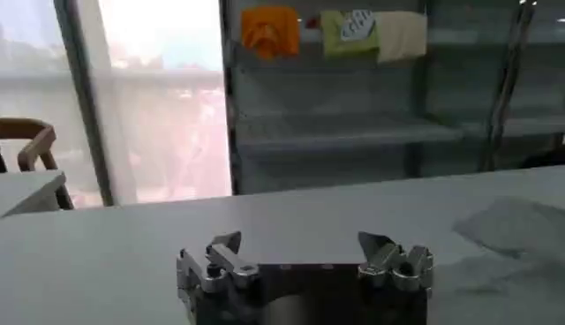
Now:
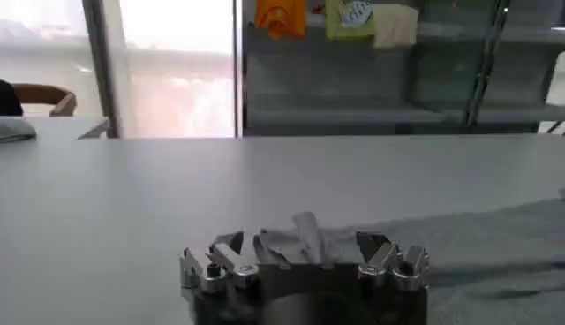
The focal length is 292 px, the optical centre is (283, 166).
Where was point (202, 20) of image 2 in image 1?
[189, 39]
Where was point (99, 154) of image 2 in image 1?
[16, 244]
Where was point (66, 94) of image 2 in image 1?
[43, 127]
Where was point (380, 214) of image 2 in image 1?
out of view
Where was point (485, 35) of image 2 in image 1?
[508, 40]
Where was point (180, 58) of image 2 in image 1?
[168, 81]
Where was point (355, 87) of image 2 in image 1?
[359, 102]
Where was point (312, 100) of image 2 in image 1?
[313, 120]
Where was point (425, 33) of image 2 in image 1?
[436, 41]
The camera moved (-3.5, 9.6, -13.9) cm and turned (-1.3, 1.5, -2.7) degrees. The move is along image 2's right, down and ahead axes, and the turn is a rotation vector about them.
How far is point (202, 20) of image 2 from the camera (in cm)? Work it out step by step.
Match in image 1: (189, 39)
Lens distortion: small
Corrected for the turn = (189, 39) rotated by (1.3, -1.5, 2.7) degrees = (186, 25)
Parallax in x = 186 - 202 = -16 px
Pixels from centre = 186 - 283 = -97 px
Depth = (focal length * move right - pixels from centre * move ahead) / parallax = (292 * (-3.5) - (-97) * (-13.9)) / (-16) = (-1022 - 1348.3) / (-16) = -2370.3 / (-16) = 148.1 cm
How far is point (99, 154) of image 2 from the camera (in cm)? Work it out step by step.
Match in image 1: (16, 244)
Lens distortion: small
Corrected for the turn = (16, 244) rotated by (1.3, -1.5, 2.7) degrees = (0, 226)
Parallax in x = 0 - 99 = -99 px
Pixels from centre = 0 - 283 = -283 px
Depth = (focal length * move right - pixels from centre * move ahead) / parallax = (292 * (-3.5) - (-283) * (-13.9)) / (-99) = (-1022 - 3933.7) / (-99) = -4955.7 / (-99) = 50.1 cm
